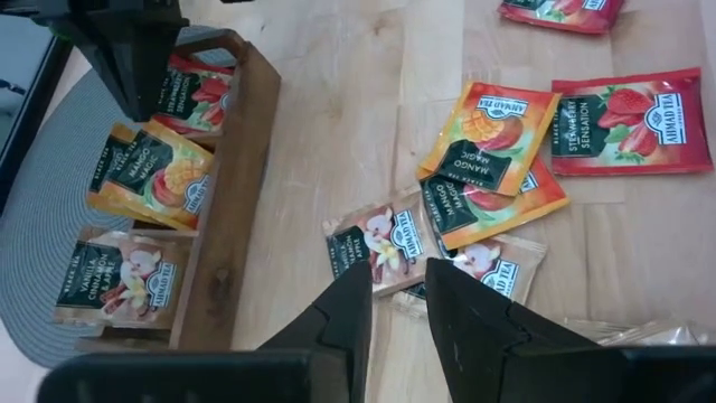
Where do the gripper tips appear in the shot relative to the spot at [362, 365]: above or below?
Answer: Above.
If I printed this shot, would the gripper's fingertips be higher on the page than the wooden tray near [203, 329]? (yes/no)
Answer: Yes.
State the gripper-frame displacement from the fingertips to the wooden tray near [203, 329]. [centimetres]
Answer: 11.7 left, 10.6 down, 10.2 forward
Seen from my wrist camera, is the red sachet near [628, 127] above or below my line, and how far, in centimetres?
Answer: 2.7 up
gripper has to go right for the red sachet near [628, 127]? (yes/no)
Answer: Yes.
